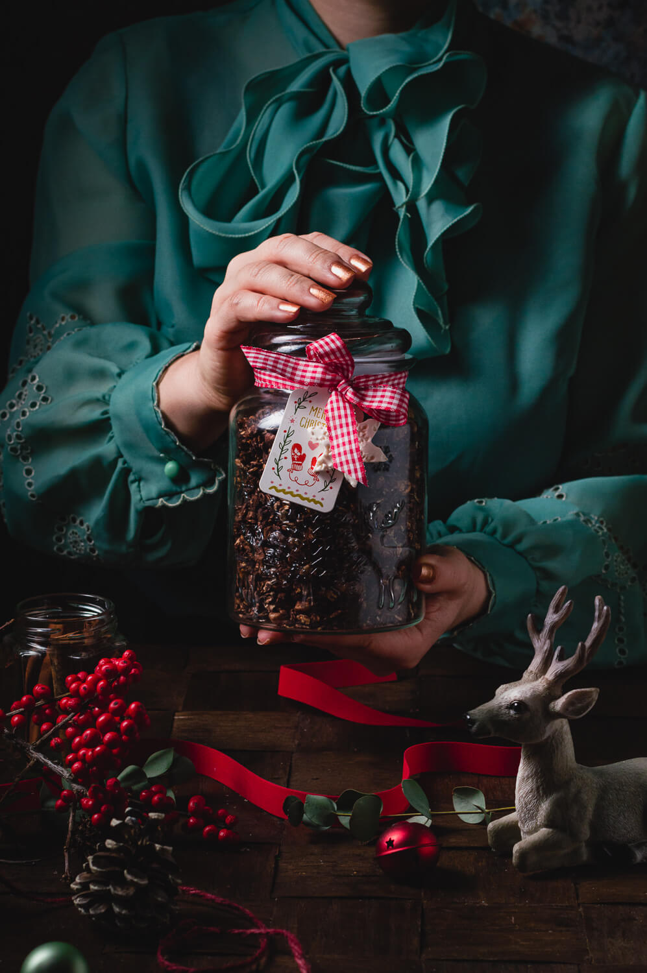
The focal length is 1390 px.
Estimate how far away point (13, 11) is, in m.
1.116
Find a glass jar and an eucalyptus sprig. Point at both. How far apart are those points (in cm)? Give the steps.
Glass jar: pixel (360, 521), depth: about 80.1 cm
Eucalyptus sprig: pixel (372, 807), depth: about 76.8 cm
Difference across the image: about 15.7 cm
Depth difference = 80.1 - 76.8 = 3.3 cm
Distance = sqrt(difference across the image^2 + depth difference^2) = sqrt(15.7^2 + 3.3^2) = 16.0 cm
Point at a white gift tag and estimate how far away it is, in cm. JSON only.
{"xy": [301, 455], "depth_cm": 77.8}
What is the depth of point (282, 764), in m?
0.855
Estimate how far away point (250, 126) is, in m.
1.006
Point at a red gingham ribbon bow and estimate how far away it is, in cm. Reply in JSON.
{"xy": [341, 392], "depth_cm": 77.5}
